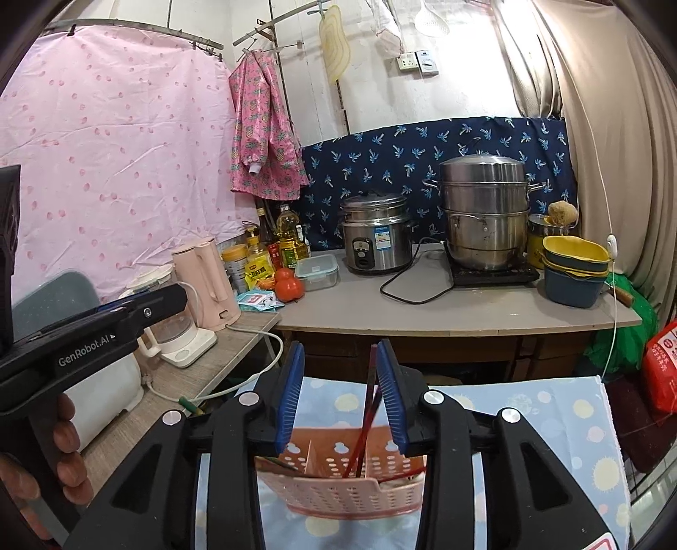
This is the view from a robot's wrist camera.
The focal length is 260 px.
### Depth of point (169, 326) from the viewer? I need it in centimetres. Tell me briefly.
The range from the camera to point (169, 326) is 53.2 cm.

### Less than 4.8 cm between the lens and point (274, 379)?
no

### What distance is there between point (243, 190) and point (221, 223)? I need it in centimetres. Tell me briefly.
The straight-line distance between point (243, 190) and point (221, 223) is 17.5 cm.

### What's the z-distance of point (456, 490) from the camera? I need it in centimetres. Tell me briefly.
From the viewpoint of this photo, point (456, 490) is 4.2 cm away.

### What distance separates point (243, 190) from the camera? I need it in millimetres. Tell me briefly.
The camera sees point (243, 190) at a depth of 960 mm.

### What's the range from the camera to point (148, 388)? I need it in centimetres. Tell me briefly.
Point (148, 388) has a depth from the camera of 45.2 cm.

